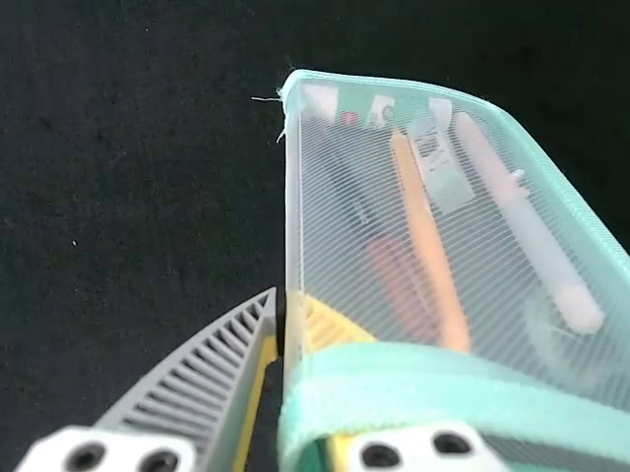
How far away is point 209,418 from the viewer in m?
0.083

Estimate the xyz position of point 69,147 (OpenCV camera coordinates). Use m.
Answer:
(-0.137, -0.049, 0.262)

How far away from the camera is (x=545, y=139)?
10.05 inches

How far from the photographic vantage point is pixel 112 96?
0.260m

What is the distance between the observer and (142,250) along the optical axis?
263 mm

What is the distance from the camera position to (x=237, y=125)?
0.848 ft

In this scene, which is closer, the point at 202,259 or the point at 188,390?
the point at 188,390

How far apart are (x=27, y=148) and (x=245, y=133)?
0.129 m

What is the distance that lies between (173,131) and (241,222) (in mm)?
66

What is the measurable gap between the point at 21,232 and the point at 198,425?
238mm

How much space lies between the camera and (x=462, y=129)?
241 millimetres

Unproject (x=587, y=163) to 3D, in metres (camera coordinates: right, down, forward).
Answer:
(0.161, -0.038, 0.255)

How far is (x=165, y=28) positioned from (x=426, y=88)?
0.151 meters

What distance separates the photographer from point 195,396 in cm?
8.7

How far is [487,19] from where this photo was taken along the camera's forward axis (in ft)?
0.830

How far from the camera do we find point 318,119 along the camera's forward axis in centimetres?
24.3

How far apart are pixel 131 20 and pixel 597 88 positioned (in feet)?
0.879

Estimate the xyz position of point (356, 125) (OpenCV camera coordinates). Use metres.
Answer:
(0.029, -0.057, 0.245)

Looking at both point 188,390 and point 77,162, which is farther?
point 77,162

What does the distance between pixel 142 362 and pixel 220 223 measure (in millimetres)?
95
